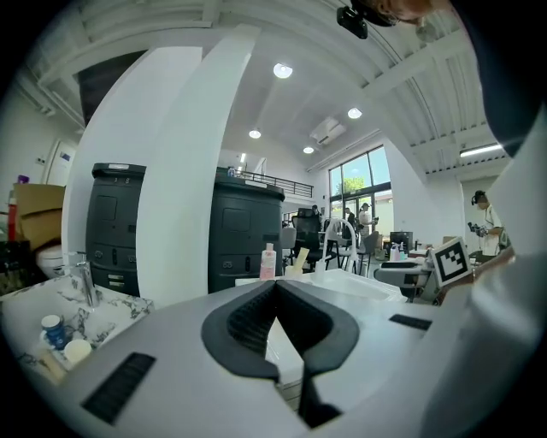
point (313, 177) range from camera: 7.09 m
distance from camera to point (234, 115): 4.47 m
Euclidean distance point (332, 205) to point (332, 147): 2.84 m
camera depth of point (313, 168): 6.59 m
